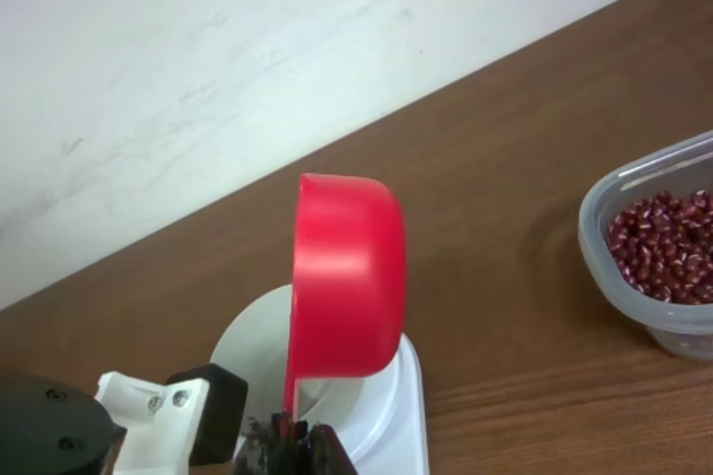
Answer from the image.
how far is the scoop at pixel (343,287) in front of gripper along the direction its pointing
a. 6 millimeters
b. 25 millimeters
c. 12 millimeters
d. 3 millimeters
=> b. 25 millimeters
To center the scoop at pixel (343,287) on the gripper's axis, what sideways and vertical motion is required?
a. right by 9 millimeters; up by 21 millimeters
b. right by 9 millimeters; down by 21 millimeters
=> a. right by 9 millimeters; up by 21 millimeters
